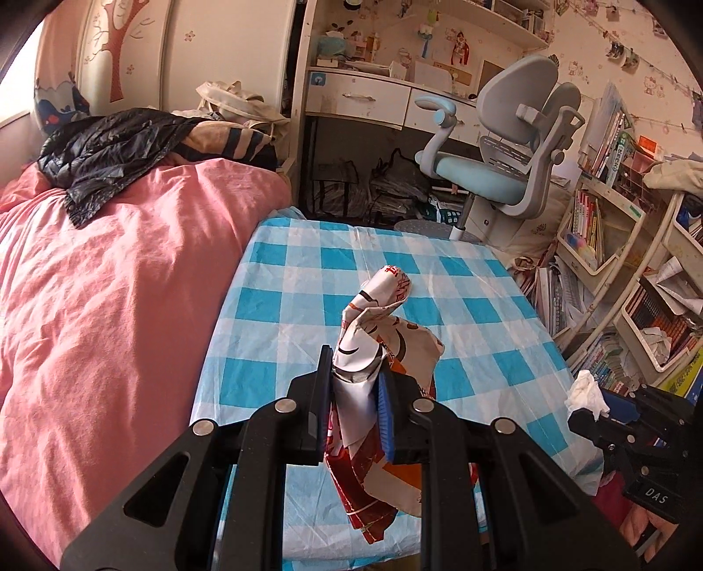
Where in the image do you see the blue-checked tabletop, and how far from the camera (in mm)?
(462, 307), 390 mm

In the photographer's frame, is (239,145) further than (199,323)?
Yes

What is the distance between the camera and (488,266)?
1.623 ft

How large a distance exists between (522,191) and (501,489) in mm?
811

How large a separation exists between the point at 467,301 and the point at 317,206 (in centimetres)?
113.8

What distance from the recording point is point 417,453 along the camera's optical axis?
6.4 centimetres

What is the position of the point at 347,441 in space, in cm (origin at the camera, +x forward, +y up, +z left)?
(9.5, -6.2, 0.1)

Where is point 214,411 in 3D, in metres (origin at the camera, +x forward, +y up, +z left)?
(0.212, -0.118, 0.127)

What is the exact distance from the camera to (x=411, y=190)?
57.68 inches

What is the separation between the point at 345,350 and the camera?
0.332ft

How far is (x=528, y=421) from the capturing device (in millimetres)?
242

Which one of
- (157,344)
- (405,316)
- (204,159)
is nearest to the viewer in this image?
(157,344)

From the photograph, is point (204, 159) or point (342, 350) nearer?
point (342, 350)

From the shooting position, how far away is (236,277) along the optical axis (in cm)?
35.9

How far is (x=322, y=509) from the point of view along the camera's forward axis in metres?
0.162

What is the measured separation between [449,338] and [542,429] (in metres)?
0.180

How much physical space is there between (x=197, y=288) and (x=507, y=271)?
553 millimetres

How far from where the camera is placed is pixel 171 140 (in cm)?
46.7

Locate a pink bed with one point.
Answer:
[110, 286]
